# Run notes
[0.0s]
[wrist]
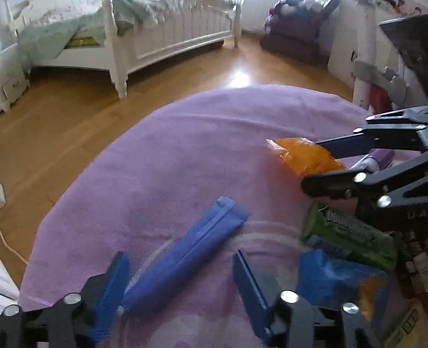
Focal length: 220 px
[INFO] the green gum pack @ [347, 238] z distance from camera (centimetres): 12.1
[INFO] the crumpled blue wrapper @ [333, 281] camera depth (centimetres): 9.7
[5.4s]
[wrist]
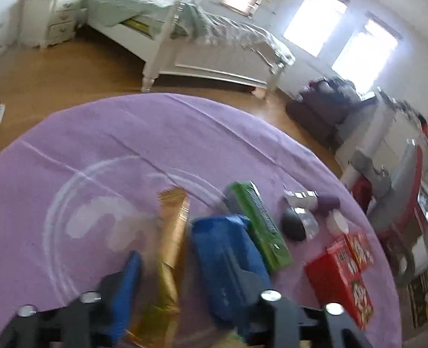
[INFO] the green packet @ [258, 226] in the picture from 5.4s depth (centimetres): 16.7
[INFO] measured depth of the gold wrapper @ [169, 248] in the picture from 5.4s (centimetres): 11.4
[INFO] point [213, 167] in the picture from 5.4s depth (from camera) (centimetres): 21.8
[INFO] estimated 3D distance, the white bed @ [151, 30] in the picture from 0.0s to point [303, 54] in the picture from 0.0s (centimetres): 186.6
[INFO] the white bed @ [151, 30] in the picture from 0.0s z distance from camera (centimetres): 126.0
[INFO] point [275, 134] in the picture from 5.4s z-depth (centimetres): 34.8
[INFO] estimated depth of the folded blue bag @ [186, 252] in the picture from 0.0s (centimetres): 11.6
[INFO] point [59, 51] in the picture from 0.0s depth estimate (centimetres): 135.9
